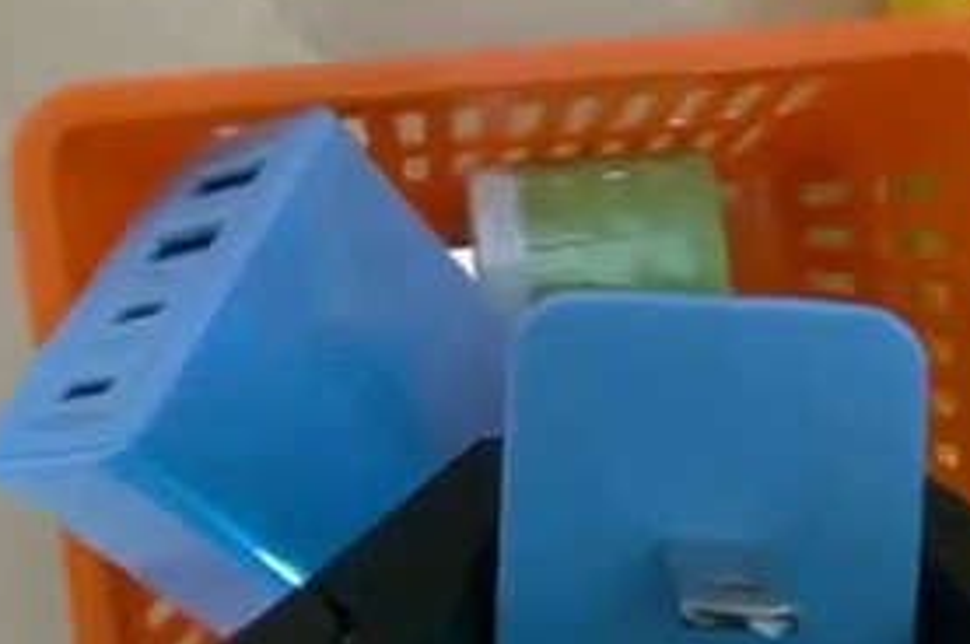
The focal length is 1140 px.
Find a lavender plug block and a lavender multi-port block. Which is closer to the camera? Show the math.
Lavender plug block: pixel (705, 421), depth ≈ 7.5 cm
Lavender multi-port block: pixel (208, 411), depth ≈ 10.3 cm
Depths: 7.5 < 10.3
Closer: lavender plug block
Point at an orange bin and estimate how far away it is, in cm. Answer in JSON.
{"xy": [103, 166], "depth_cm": 12.6}
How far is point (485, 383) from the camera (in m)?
0.130
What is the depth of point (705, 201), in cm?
15.2
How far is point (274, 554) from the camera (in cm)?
10.7
